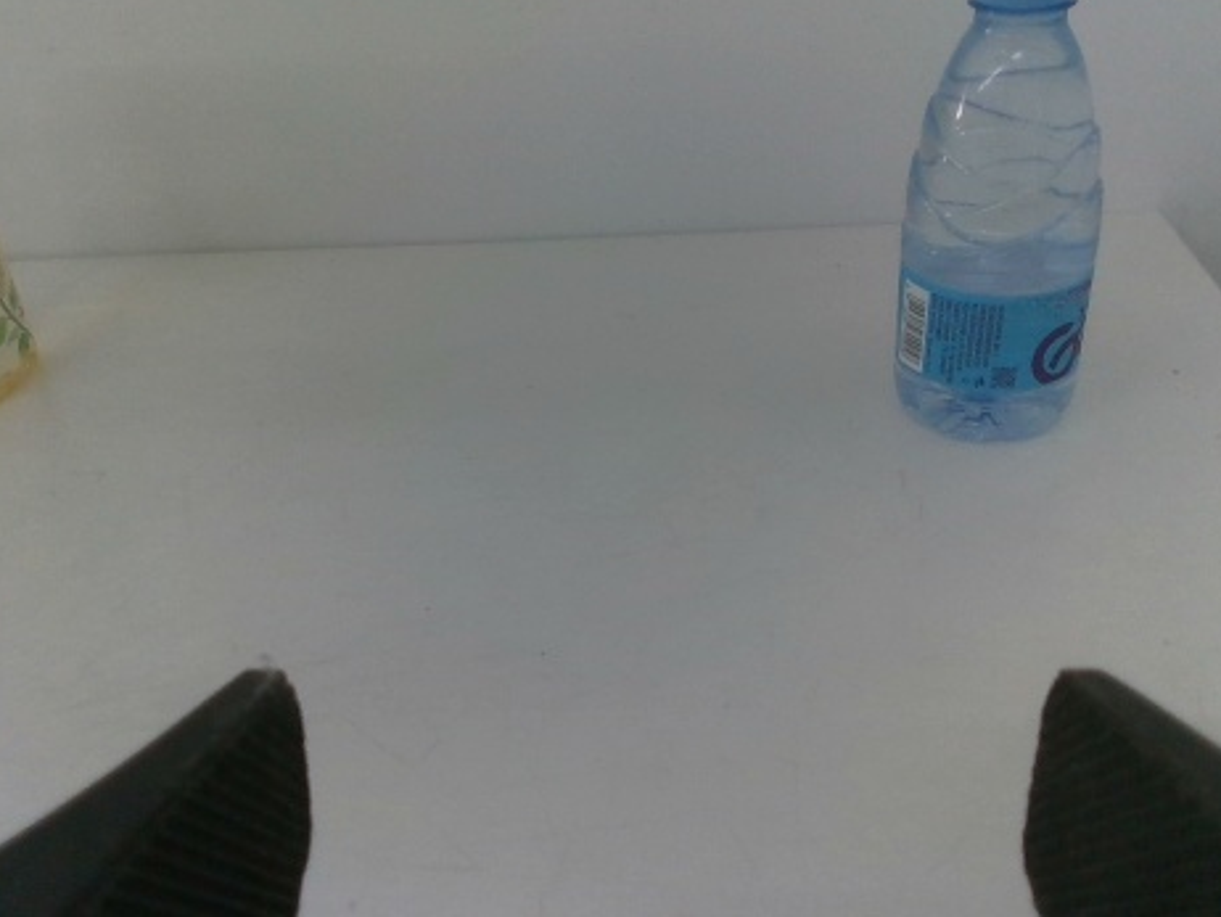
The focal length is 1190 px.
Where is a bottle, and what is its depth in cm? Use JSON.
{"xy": [1008, 191], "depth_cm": 39.2}
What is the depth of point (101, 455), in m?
0.48
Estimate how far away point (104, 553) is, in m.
0.42
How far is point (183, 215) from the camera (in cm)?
64.8
